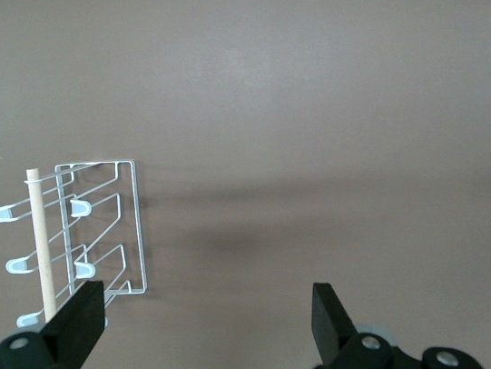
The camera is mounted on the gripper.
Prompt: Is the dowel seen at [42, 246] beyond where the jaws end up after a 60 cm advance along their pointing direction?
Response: No

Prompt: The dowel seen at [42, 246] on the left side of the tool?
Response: Yes

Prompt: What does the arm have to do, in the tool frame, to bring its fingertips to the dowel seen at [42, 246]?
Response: Left by 22.2 cm, down by 7.2 cm, forward by 25.5 cm

